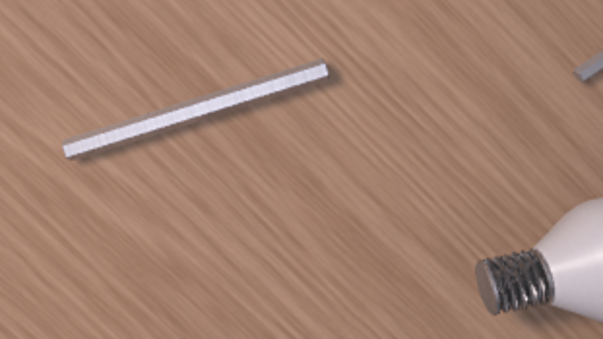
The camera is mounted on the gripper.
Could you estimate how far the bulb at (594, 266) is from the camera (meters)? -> Roughly 0.214 m from the viewpoint.
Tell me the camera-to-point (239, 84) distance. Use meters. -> It's 0.230 m away.
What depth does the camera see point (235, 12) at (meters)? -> 0.227 m or so.
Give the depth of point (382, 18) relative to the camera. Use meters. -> It's 0.231 m away.
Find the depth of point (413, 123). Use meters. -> Depth: 0.237 m.
